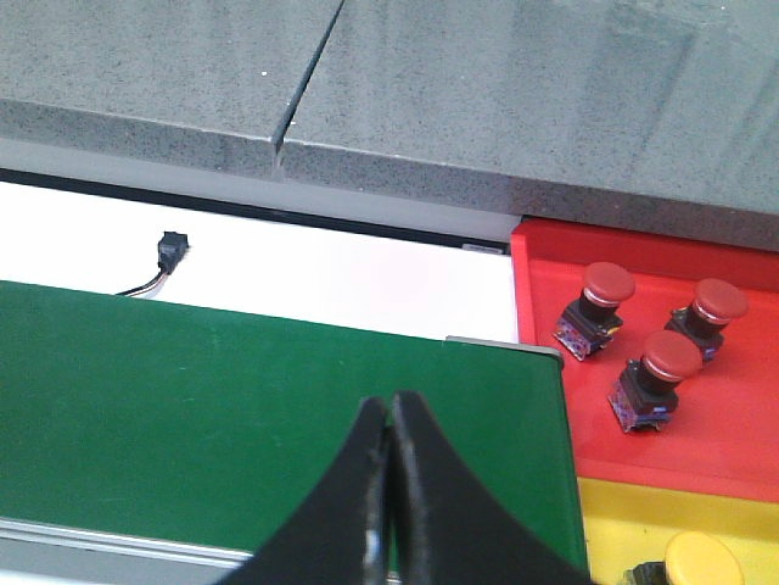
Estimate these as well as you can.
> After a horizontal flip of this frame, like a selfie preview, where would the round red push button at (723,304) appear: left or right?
Left
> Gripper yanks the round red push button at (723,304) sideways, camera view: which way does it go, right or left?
Left
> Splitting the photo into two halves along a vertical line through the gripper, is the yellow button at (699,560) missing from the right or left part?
Left
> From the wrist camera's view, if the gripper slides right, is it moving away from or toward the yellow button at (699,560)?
Toward
